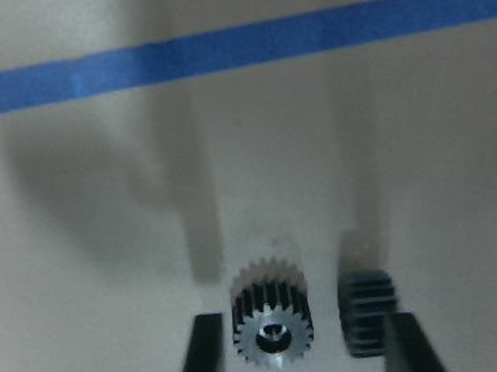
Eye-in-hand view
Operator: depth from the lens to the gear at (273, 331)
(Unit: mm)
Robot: 168 mm
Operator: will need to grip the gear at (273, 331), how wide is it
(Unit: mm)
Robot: 20 mm
